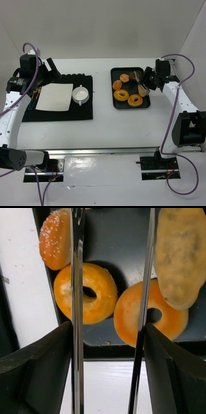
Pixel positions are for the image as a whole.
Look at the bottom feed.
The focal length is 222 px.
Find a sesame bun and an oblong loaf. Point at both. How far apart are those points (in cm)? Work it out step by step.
Sesame bun: pixel (55, 238), depth ≈ 28.1 cm
Oblong loaf: pixel (184, 244), depth ≈ 22.1 cm
Gap in the image plane ≈ 14.8 cm
Depth gap = 28.1 − 22.1 = 6.0 cm
Straight-line distance = √(gap in the image plane² + depth gap²) = √(14.8² + 6.0²) = 16.0 cm
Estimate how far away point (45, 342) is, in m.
0.104
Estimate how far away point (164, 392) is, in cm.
8.6
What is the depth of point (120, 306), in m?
0.278
